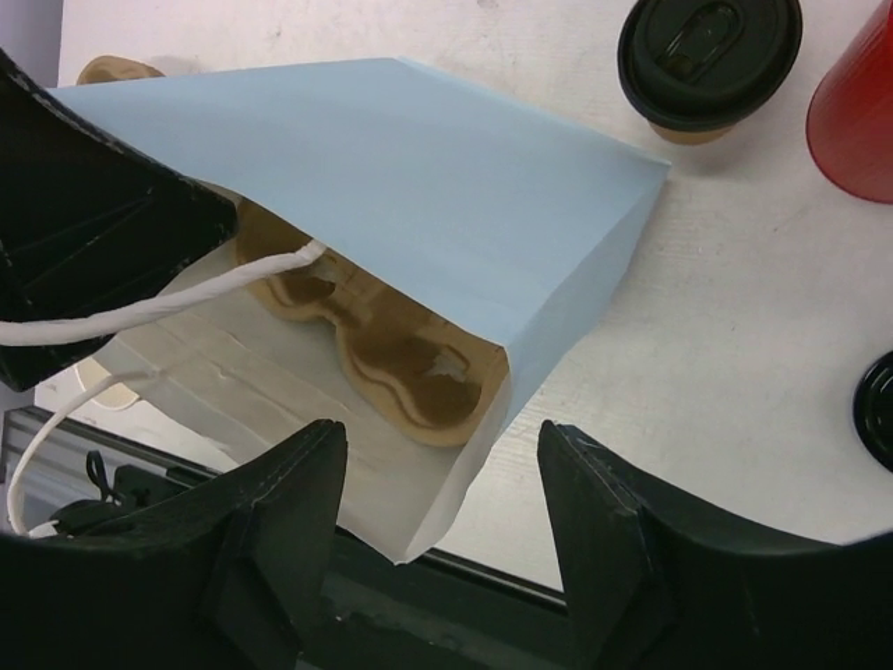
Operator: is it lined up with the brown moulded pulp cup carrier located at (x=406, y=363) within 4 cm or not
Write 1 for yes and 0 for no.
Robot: 0
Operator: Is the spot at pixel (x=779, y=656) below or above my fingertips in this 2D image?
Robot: Below.
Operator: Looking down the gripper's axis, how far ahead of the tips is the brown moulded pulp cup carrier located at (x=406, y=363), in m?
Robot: 0.084 m.
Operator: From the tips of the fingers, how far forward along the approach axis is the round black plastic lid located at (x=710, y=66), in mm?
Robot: 200 mm.
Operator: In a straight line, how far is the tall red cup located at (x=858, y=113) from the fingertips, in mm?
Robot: 278 mm.
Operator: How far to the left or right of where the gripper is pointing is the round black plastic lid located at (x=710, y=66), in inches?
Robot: 5.5 in right.
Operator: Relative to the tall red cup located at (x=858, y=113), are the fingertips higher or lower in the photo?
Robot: Lower.
